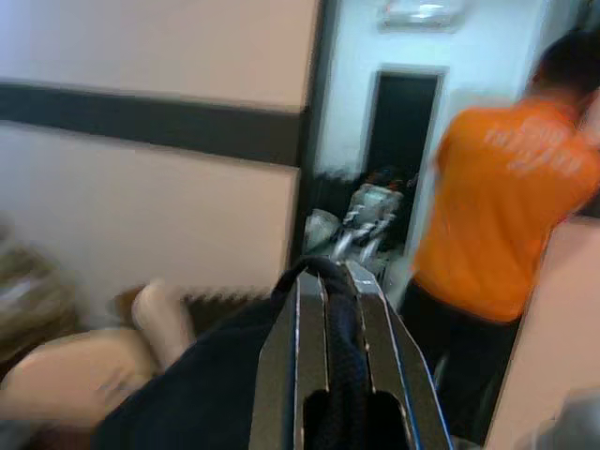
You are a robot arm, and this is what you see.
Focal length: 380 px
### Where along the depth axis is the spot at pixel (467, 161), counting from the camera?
932 millimetres

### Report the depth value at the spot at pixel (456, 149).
953 millimetres

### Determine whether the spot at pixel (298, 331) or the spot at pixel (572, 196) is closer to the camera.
The spot at pixel (298, 331)

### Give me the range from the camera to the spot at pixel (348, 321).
79 millimetres

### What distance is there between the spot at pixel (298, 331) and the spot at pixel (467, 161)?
964 millimetres

